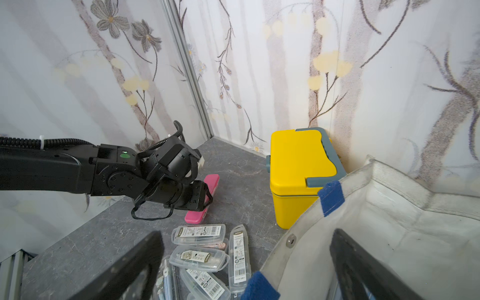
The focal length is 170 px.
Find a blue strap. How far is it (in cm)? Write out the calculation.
Position in the image: (330, 197)
Edges: (328, 183), (334, 210)
Apparent size = √((334 − 328)² + (210 − 183)²) = 28 px
True size ≈ 3.5 cm
Depth = focal length × true size ÷ apparent size = 170 × 3.5 ÷ 28 = 21.2 cm
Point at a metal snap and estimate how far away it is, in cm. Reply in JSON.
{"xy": [290, 240], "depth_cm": 19.0}
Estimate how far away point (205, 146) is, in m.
0.86
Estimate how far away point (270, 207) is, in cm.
49.8
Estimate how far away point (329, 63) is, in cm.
40.4
